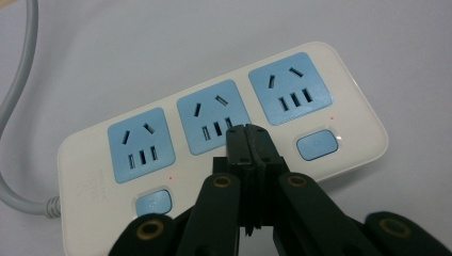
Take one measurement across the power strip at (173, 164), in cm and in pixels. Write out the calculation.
Real size ≈ 16.3 cm
Endpoints: (62, 206), (362, 94)
Apparent size = sqrt((362 - 62)^2 + (206 - 94)^2) = 320 px
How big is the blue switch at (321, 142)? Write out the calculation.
Real size ≈ 1.8 cm
Endpoints: (300, 151), (335, 138)
Apparent size = sqrt((335 - 300)^2 + (151 - 138)^2) = 37 px
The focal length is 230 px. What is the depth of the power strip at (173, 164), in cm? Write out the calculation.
Distance from the camera = focal length * real size / apparent size = 230 * 16.3 / 320 = 11.7 cm
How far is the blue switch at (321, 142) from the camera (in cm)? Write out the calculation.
Distance from the camera = focal length * real size / apparent size = 230 * 1.8 / 37 = 11.2 cm
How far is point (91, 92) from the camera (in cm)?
17.7
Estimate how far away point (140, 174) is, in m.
0.118
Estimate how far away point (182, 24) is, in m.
0.186
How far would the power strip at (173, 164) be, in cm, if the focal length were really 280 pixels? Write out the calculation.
Distance from the camera = focal length * real size / apparent size = 280 * 16.3 / 320 = 14.3 cm
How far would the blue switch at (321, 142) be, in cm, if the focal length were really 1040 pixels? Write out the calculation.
Distance from the camera = focal length * real size / apparent size = 1040 * 1.8 / 37 = 50.6 cm
